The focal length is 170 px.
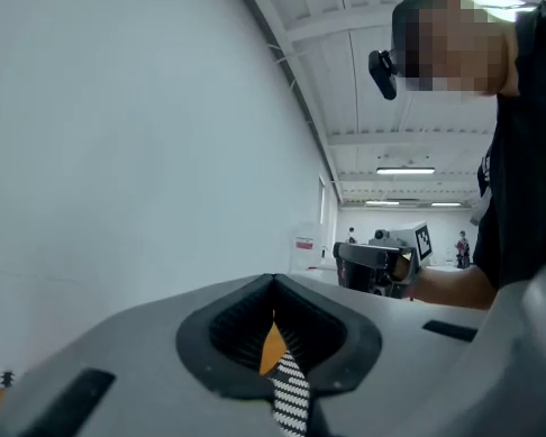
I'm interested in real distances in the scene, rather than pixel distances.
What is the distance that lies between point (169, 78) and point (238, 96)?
45.0 cm

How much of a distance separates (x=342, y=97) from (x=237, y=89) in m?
1.533

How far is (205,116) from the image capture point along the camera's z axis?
24.53 inches

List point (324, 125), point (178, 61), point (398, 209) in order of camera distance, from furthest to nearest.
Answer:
point (398, 209) → point (324, 125) → point (178, 61)

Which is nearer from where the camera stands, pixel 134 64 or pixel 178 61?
pixel 134 64

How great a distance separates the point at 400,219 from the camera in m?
4.738

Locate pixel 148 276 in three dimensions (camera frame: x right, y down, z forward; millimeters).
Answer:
(-410, 208, 489)

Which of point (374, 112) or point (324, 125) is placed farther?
point (324, 125)

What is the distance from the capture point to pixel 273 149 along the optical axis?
123.0cm

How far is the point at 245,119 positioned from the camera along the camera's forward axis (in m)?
0.877

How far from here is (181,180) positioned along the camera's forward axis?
57.6 centimetres

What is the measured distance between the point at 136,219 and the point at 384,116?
2.740 meters

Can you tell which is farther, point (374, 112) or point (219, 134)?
point (374, 112)

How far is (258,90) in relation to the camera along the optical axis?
96.4cm

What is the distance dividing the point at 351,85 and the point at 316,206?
5.806ft

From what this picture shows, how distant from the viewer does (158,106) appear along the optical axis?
0.434 metres

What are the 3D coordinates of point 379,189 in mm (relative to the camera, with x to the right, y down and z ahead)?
(3052, -766, 4373)

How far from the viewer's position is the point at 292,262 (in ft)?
5.321

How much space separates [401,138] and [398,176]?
1767mm

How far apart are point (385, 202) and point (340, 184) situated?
1510 millimetres

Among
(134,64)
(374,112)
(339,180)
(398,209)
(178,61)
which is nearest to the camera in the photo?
(134,64)

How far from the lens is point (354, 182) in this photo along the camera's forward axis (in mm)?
4236

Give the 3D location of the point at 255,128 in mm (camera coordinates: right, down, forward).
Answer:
(-111, -571, 981)
